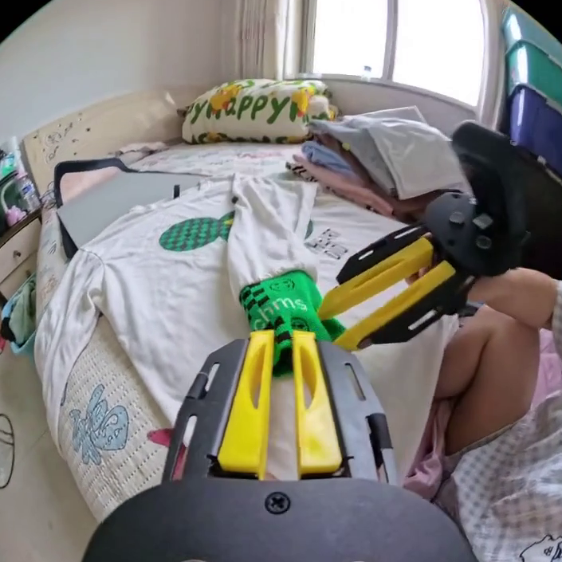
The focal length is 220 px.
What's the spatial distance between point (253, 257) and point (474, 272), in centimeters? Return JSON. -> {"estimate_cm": 21.5}
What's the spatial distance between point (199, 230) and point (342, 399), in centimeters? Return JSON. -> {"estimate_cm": 34.4}
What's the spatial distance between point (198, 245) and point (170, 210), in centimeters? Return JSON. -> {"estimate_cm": 17.7}
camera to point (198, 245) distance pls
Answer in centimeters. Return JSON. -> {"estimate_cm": 31.9}
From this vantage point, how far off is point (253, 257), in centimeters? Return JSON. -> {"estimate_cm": 26.2}
